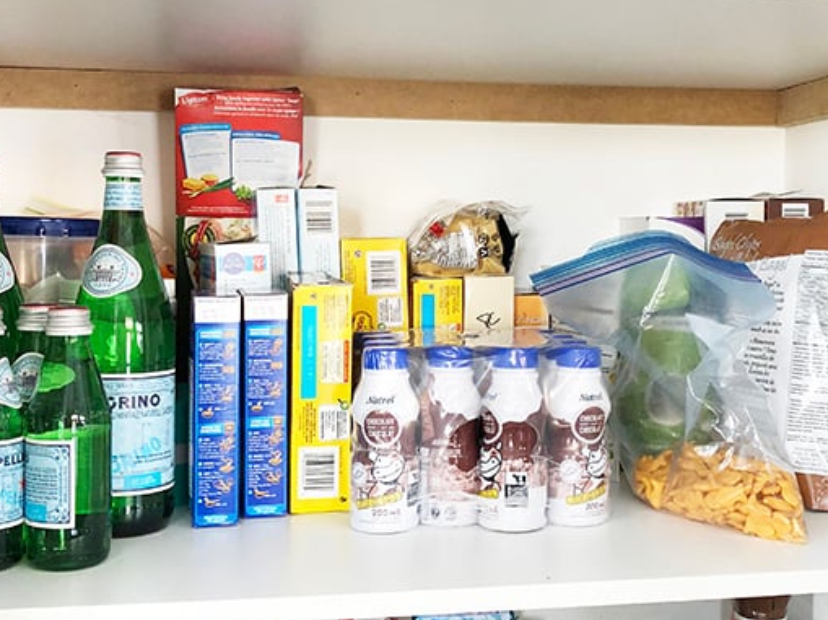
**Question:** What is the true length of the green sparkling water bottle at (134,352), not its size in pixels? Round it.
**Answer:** 26 cm

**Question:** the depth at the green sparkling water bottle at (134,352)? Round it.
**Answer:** 104 cm

